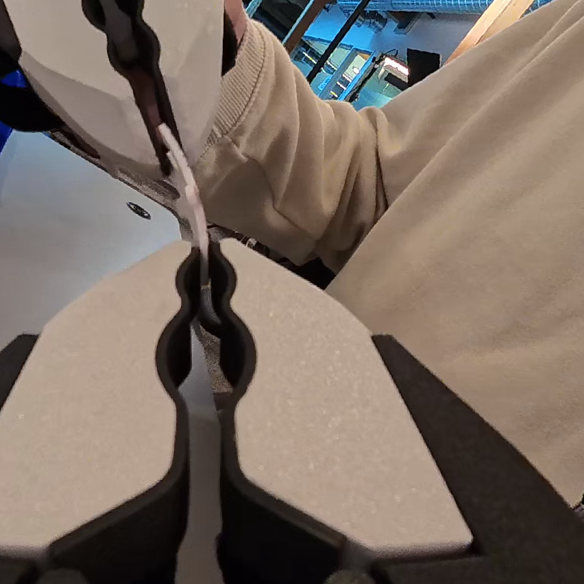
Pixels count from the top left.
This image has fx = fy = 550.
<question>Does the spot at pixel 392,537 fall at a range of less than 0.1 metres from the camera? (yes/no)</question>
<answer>Yes</answer>
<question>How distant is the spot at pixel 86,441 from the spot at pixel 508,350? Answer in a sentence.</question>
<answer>I'd say 0.229 metres.</answer>
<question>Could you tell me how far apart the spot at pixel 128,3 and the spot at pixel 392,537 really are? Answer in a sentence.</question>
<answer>It's about 0.170 metres.</answer>
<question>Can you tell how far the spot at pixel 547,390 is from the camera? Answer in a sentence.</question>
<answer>That's 0.247 metres.</answer>
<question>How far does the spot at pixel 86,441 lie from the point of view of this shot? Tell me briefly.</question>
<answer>Close to 0.072 metres.</answer>
